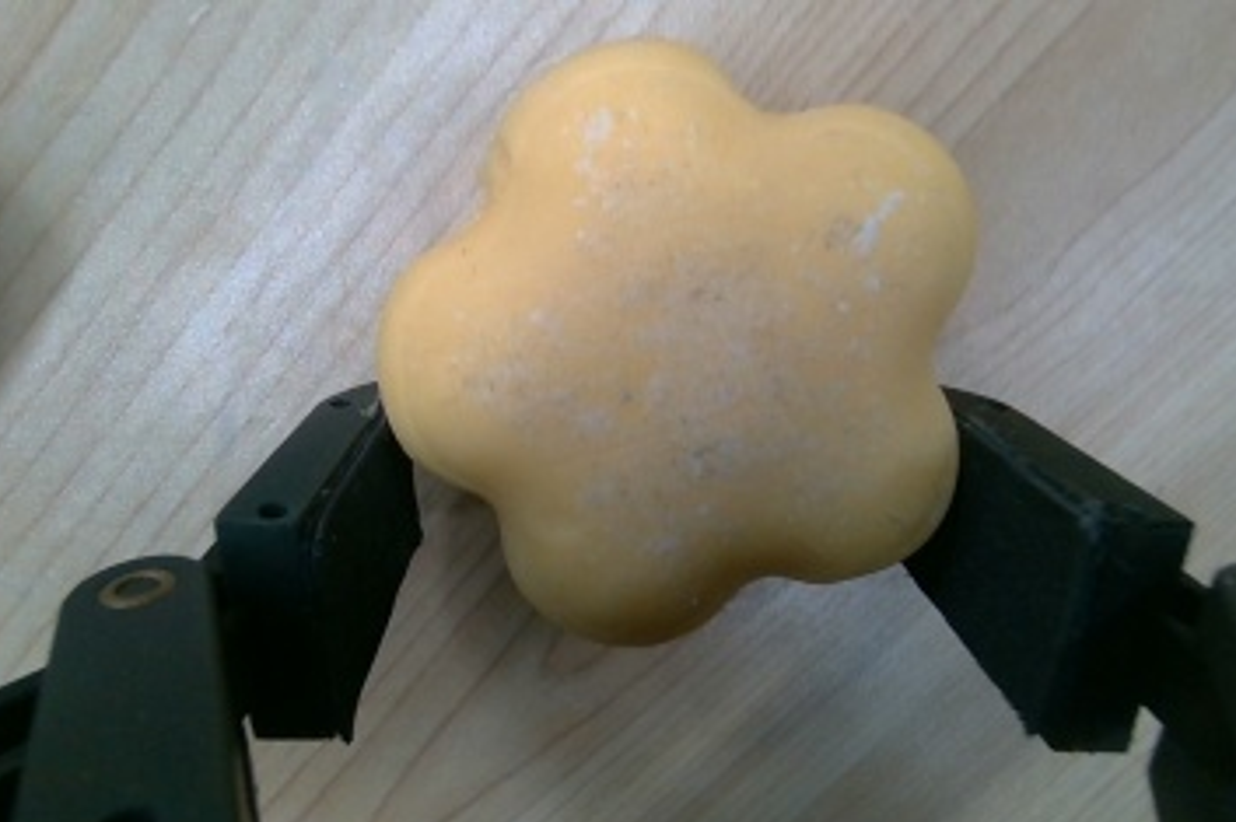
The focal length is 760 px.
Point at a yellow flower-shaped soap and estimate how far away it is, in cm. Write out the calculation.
Pixel: (656, 344)
Edges: (593, 633), (761, 114)
Size in pixels = sqrt((761 - 593)**2 + (633 - 114)**2) = 546 px
Physical size ~ 5.1 cm
Distance = focal length * physical size / size in pixels = 760 * 5.1 / 546 = 7.1 cm
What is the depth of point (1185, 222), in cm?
10.4
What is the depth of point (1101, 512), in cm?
6.5
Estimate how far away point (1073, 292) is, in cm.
10.5
